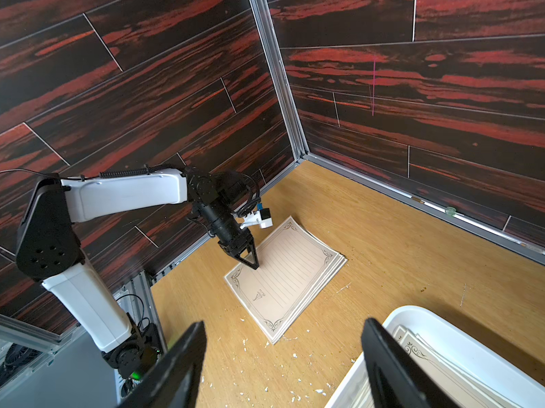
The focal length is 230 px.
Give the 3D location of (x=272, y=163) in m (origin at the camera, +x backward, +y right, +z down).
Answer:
(-0.949, 0.004, -0.159)

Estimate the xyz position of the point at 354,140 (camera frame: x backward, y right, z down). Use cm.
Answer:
(-69.5, 25.3, -18.1)

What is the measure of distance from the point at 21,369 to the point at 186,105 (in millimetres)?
872

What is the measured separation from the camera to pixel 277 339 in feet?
1.680

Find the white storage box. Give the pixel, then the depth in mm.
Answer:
(441,328), 381 mm

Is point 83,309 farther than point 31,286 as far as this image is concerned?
No

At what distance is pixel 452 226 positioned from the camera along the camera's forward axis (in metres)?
0.541

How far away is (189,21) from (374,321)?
0.752m

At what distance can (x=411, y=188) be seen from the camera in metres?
0.626

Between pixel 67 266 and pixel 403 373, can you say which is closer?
pixel 403 373

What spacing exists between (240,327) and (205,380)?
0.118 meters

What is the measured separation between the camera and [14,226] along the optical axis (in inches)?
22.13

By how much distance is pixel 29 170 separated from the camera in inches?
21.16

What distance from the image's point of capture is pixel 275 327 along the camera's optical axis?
1.739 feet

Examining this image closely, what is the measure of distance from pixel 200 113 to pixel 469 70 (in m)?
0.646

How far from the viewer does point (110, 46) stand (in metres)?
0.533

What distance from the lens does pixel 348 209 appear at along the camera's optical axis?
683 millimetres

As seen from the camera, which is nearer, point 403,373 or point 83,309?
point 403,373
